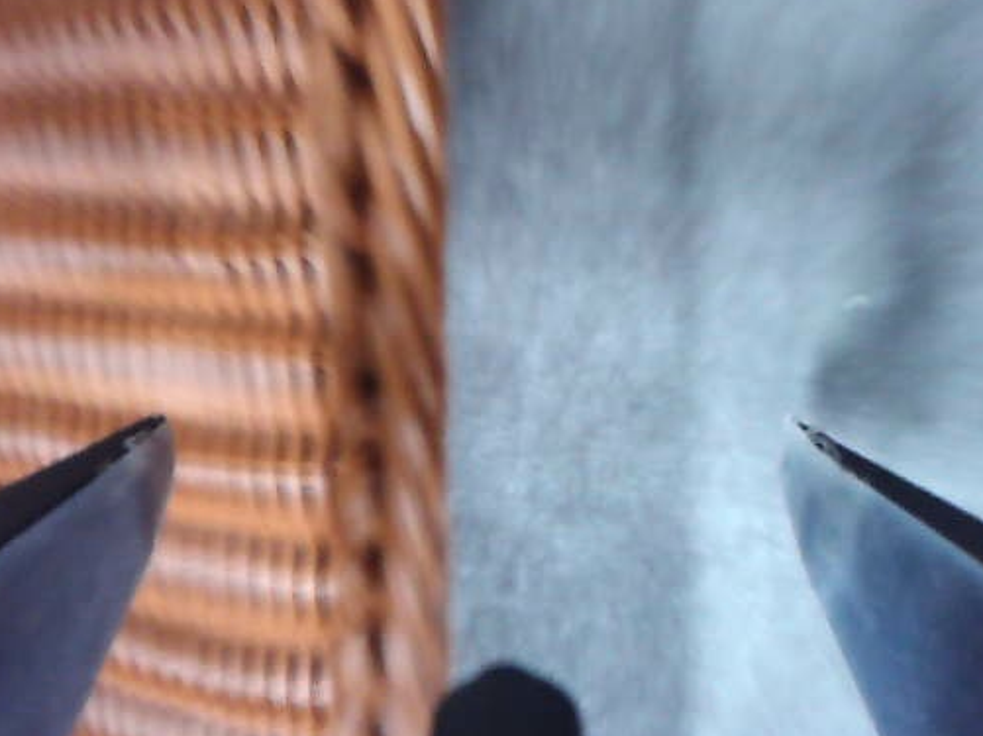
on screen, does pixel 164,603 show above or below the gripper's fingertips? below
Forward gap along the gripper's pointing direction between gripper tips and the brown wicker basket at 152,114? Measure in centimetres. 5.0 centimetres
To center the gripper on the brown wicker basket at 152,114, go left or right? left
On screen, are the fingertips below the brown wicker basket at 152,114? yes
